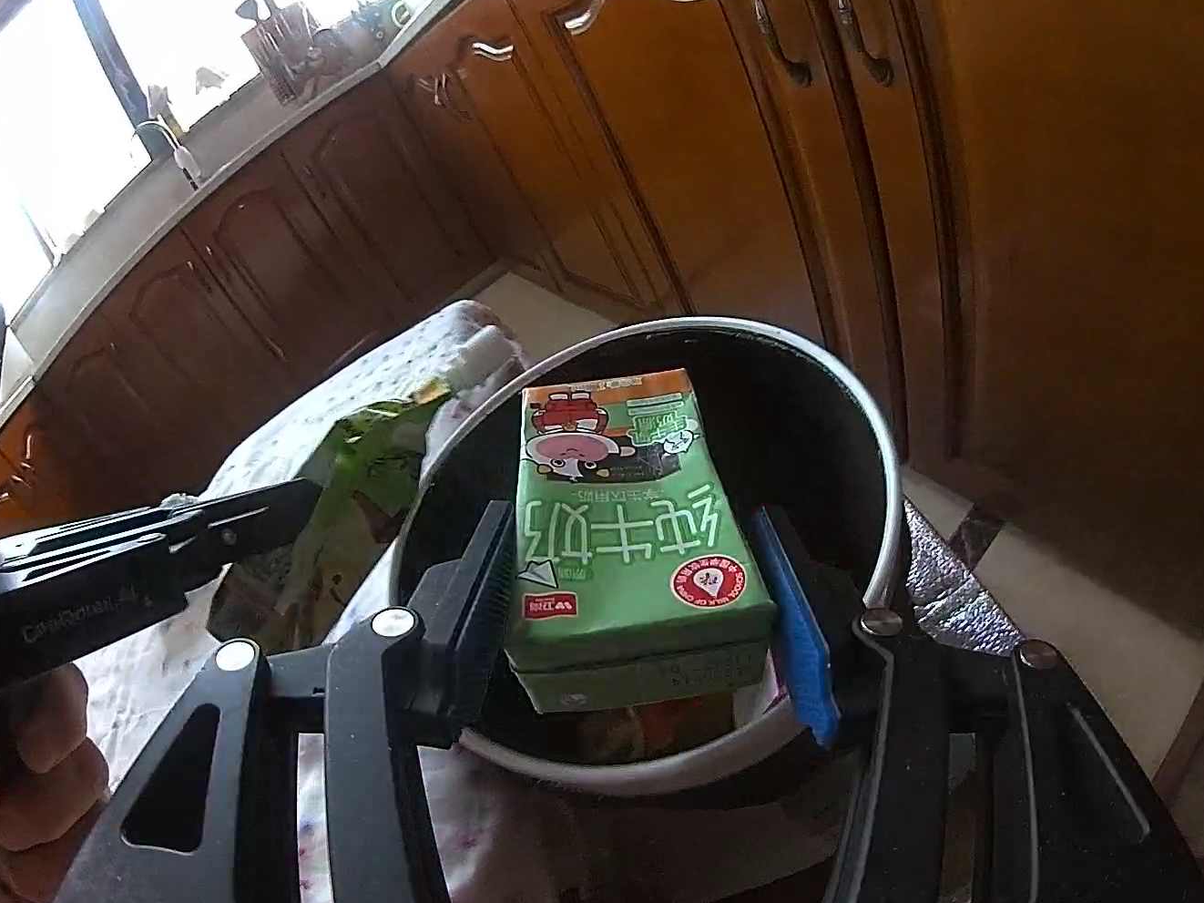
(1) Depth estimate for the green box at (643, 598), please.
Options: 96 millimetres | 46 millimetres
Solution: 96 millimetres
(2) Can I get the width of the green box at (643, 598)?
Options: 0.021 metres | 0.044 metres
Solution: 0.044 metres
